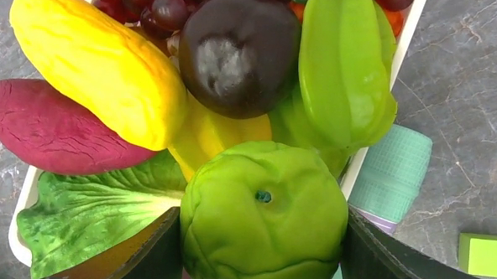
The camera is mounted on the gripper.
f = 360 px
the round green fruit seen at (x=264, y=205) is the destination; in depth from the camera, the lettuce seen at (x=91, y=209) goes closer
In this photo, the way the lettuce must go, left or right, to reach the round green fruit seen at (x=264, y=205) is right.
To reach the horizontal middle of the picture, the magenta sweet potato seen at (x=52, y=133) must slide right.
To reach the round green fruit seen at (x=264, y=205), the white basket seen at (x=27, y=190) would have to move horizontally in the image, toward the right.
